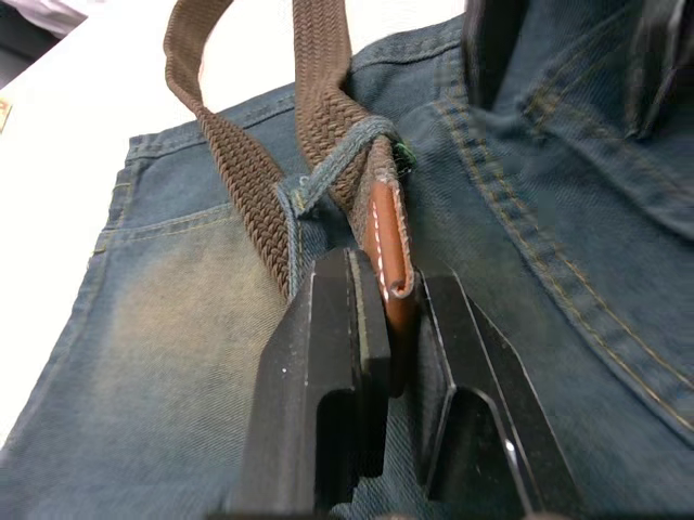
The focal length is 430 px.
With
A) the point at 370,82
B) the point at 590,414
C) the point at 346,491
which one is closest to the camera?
the point at 346,491

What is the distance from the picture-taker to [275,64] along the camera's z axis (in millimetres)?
253

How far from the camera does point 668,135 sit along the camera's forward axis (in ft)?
0.37

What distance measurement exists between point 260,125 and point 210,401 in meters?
0.14

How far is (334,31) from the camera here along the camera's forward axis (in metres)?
0.22

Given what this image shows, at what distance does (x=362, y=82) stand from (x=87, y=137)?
28.4 cm

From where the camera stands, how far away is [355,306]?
0.07 meters

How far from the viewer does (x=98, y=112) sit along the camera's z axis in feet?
1.24

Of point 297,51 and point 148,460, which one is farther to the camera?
point 297,51

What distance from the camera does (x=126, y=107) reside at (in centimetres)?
34.6

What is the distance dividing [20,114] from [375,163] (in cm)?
58.5

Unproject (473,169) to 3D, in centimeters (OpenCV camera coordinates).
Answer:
(4.1, -2.8, 13.5)

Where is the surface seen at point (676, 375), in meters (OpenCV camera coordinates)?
(0.073, 0.026, 0.093)

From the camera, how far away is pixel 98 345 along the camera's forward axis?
0.21m

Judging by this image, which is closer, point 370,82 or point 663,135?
point 663,135

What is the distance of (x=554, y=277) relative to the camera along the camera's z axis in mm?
114

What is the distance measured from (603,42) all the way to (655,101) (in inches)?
0.91
